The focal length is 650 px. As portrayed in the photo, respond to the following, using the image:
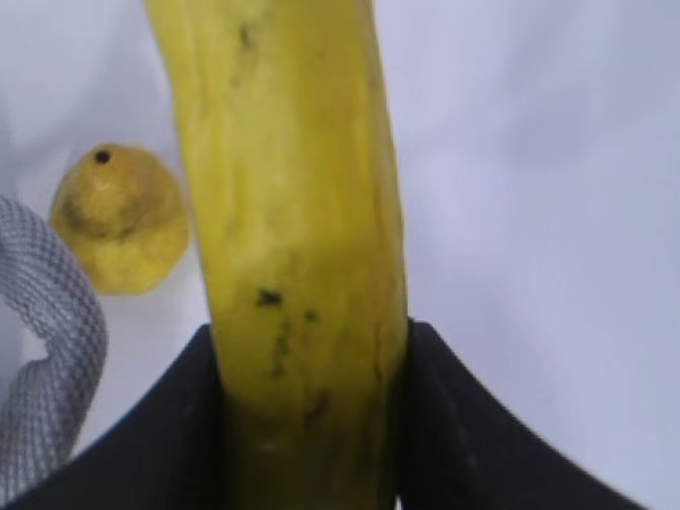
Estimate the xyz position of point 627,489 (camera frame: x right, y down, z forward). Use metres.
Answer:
(0.147, 0.120, 0.348)

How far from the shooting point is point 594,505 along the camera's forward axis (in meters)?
0.069

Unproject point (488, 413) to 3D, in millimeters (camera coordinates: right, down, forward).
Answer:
(19, 21, 88)

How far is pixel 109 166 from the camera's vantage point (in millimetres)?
274

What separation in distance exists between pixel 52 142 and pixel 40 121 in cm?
1.4

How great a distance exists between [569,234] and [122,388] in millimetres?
250

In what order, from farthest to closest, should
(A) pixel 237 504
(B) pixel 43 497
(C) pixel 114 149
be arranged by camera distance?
(C) pixel 114 149 > (A) pixel 237 504 > (B) pixel 43 497

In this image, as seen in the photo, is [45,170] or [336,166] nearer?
[336,166]

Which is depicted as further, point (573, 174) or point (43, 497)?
point (573, 174)

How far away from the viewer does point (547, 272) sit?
1.162 ft

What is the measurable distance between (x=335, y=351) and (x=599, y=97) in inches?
12.66

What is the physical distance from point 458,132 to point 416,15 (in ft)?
0.229

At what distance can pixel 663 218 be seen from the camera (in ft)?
1.170

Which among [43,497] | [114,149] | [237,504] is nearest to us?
[43,497]

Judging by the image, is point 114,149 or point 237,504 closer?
point 237,504

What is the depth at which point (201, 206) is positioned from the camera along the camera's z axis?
8.6 cm

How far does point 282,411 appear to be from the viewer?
0.091m

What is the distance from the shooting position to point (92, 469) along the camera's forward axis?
0.244 feet

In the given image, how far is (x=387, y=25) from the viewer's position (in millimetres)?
360

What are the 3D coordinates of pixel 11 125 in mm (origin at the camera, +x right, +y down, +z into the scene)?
(-180, -71, 350)

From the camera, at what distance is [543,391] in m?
0.350

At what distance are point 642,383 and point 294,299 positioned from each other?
1.043ft
